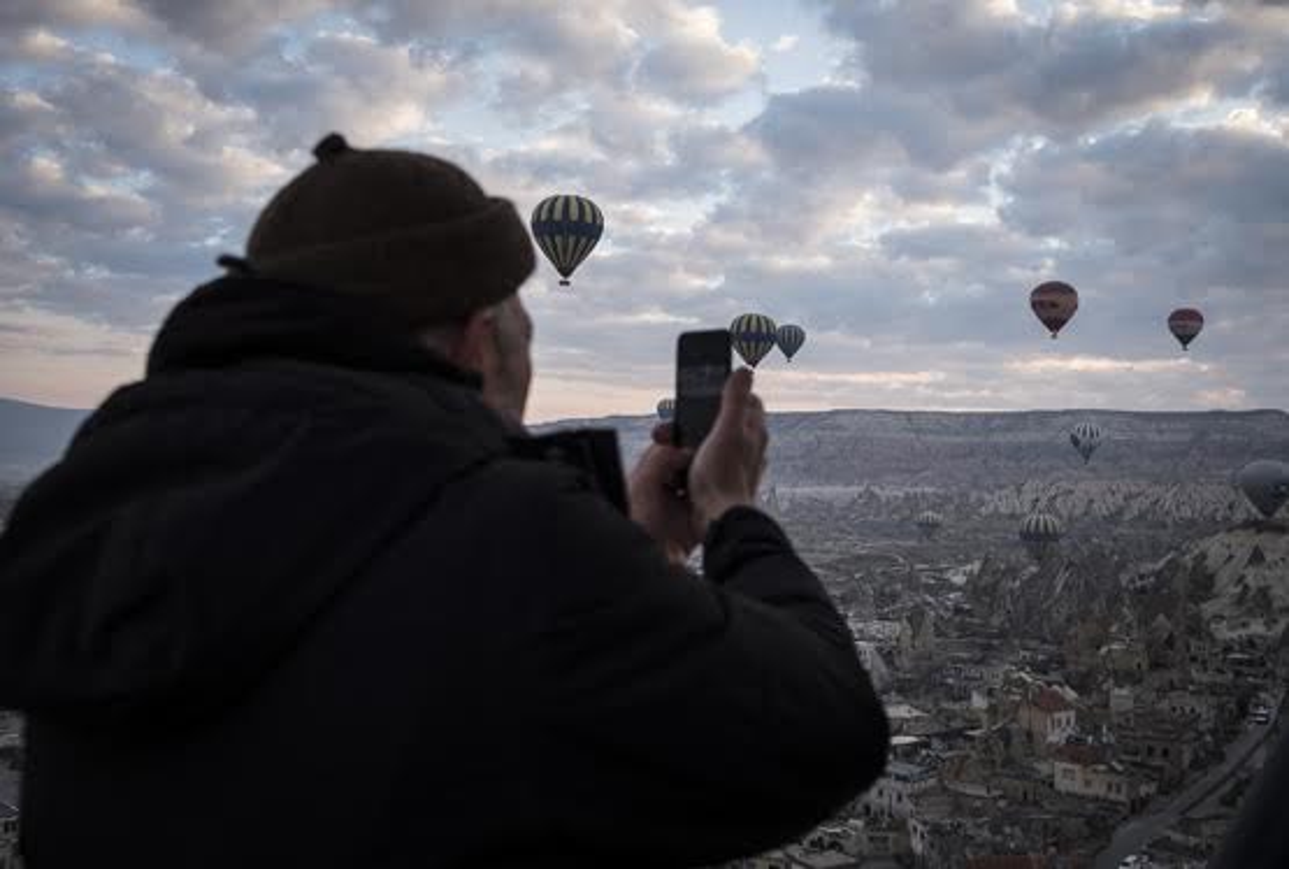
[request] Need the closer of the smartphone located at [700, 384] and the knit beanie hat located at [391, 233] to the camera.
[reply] The knit beanie hat.
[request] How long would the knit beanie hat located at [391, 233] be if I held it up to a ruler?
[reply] 10in.
